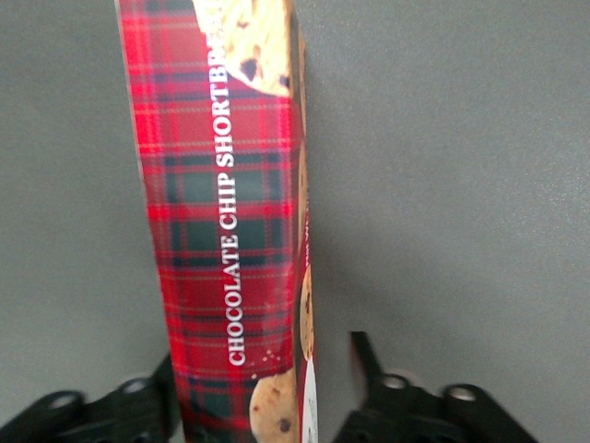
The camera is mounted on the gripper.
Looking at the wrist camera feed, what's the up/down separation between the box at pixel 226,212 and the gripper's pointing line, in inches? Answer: The vertical component of the box at pixel 226,212's offset from the gripper axis, in the wrist image, is 2.6 in up.
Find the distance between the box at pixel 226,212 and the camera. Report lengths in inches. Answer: By my estimate, the box at pixel 226,212 is 3.6 in from the camera.
